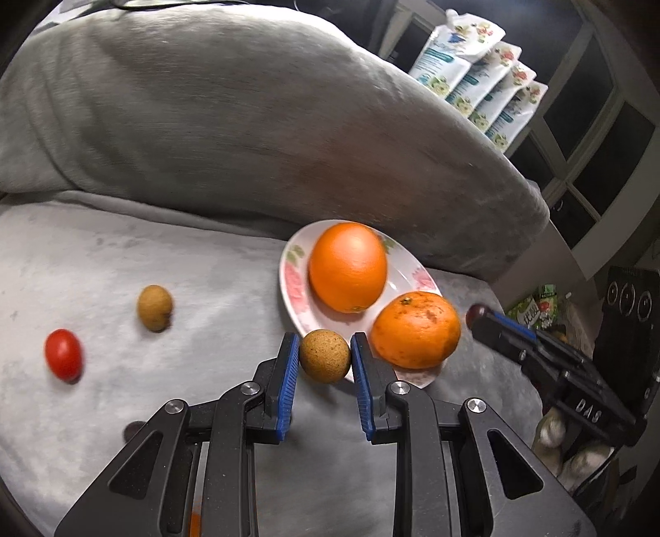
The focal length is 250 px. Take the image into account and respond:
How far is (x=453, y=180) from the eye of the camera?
238 millimetres

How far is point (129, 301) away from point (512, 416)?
438mm

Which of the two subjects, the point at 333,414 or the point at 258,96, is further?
the point at 333,414

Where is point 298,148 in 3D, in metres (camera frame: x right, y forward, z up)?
(-0.021, 0.179, 0.097)

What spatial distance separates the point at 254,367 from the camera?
0.17 meters

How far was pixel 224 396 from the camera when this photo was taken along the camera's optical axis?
7.3 centimetres

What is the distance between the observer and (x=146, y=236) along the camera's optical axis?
18.2 cm

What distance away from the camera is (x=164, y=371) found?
0.435 feet

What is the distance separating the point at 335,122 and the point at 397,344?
0.564ft

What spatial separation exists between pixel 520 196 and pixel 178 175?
0.41 metres

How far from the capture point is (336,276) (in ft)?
0.62

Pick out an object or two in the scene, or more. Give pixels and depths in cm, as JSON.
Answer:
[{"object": "grey blanket", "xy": [123, 256], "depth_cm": 16.1}, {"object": "big grey cushion", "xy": [247, 123], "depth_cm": 15.4}]

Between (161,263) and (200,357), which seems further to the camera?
(161,263)

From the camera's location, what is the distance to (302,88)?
0.466 feet

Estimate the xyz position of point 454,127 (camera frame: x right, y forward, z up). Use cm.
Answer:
(12.2, 18.7, 13.9)

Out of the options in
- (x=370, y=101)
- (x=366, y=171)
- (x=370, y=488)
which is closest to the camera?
(x=370, y=488)

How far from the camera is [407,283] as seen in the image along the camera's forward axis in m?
0.27

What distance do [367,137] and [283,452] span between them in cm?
23.9
